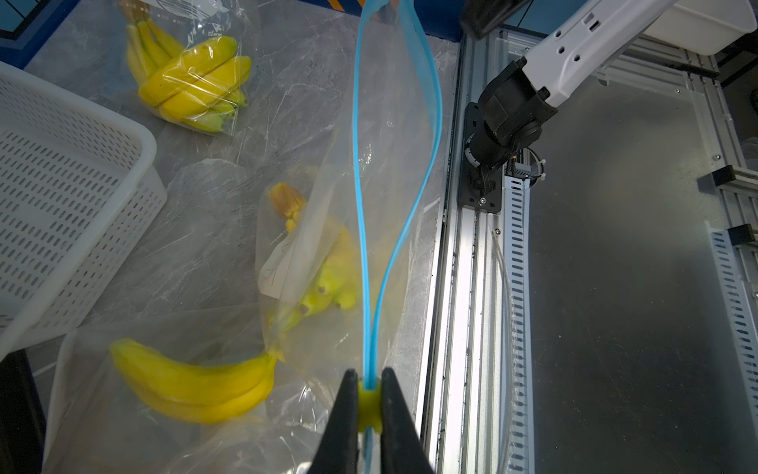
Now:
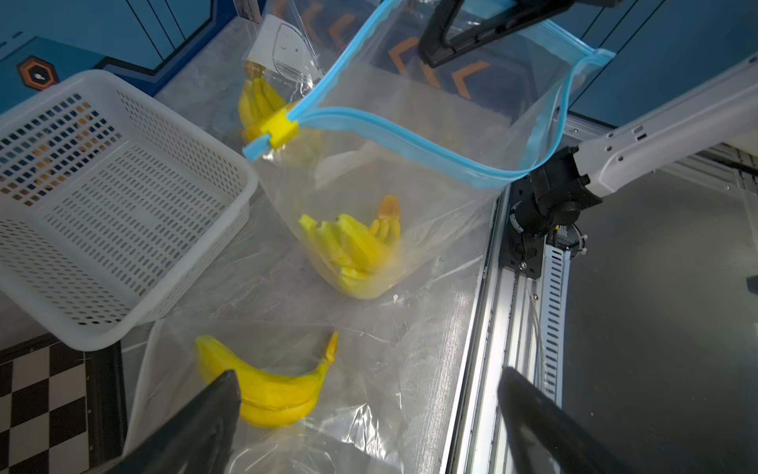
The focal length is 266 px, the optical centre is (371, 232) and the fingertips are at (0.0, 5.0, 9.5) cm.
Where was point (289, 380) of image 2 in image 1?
[228, 369]
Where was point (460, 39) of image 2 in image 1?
out of view
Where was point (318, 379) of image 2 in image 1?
[267, 361]
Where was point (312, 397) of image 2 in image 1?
[262, 381]
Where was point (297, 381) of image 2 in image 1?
[237, 369]
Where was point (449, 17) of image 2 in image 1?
out of view
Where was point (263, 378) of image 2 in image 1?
[195, 373]
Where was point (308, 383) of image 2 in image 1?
[252, 368]
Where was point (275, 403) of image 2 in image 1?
[213, 397]
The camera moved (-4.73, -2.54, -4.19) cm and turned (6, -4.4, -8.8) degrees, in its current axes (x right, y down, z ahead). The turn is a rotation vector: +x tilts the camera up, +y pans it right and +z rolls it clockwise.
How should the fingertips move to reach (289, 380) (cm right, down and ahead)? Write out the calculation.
Same point in image 1: (228, 369)
Lens distortion: small
Corrected for the turn = (228, 369) rotated by (-6, 4.4, 8.8) degrees = (225, 377)
Parallax in x = 225 - 289 = -64 px
Pixels from centre = 225 - 371 = -146 px
Depth = (focal length * move right - pixels from centre * move ahead) / parallax = (266 * (-4.73) - (-146) * (-4.19)) / (-64) = (-1258.18 - 611.74) / (-64) = -1869.92 / (-64) = 29.2 cm
Right of the camera ≈ -8.9 cm
Down from the camera ≈ 15.2 cm
Offset = (right, down, depth) - fingertips = (-8.9, 15.2, 29.2) - (0.0, 5.0, 9.5) = (-8.9, 10.2, 19.7) cm
Between the fingers? no
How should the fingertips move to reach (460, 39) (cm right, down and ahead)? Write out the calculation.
Same point in image 1: out of view, so can't triangulate
Depth ≈ 16.5 cm
Right of the camera ≈ 5.5 cm
Down from the camera ≈ -11.2 cm
Offset = (right, down, depth) - fingertips = (5.5, -11.2, 16.5) - (0.0, 5.0, 9.5) = (5.5, -16.2, 7.0) cm
Between the fingers? no
